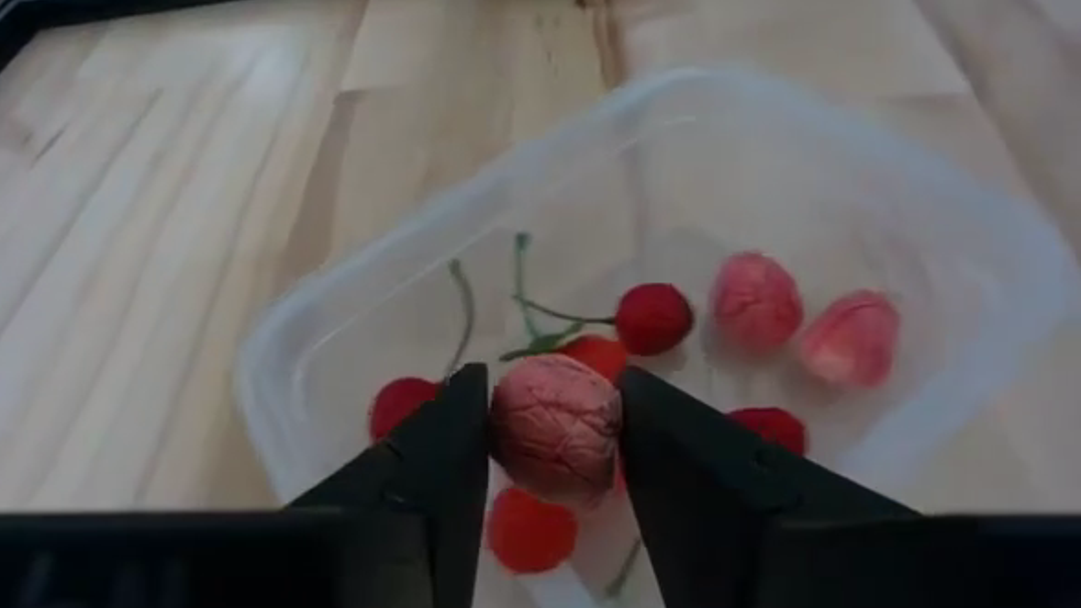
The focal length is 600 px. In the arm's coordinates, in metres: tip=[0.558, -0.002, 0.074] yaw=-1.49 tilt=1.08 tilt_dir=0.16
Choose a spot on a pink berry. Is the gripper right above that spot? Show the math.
Pink berry: pixel (553, 425)
Where the gripper would land: (552, 399)
Offset right in the picture: about 0.000 m
Offset up in the picture: about -0.011 m
Picture right, in the arm's axes = (cos(yaw), sin(yaw)) = (cos(-1.49), sin(-1.49)) = (0.081, -0.997)
Picture up, in the arm's axes = (-sin(yaw), cos(yaw)) = (0.997, 0.081)
Move = offset right * picture right + offset up * picture up = 0.000 * (0.081, -0.997) + (-0.011) * (0.997, 0.081) = (-0.011, -0.001) m
Target = tip + move = (0.558, -0.002) + (-0.011, -0.001) = (0.547, -0.003) m
Length of the move = sqrt((-0.011)^2 + (-0.001)^2) = 0.011 m
Lined up (within 0.02 m)? 0.011 < 0.02, so yes
